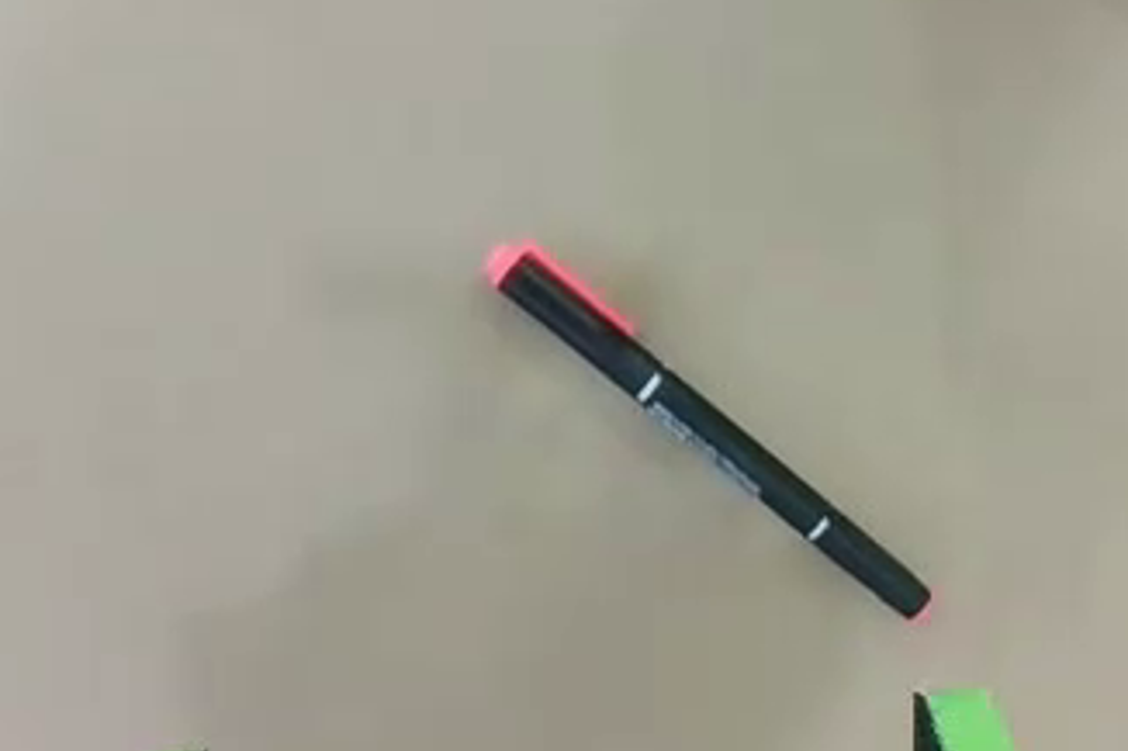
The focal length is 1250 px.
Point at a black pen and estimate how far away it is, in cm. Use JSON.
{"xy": [707, 434], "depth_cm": 29.3}
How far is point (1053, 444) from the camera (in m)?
0.300
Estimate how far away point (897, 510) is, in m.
0.301
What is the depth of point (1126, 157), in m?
0.301
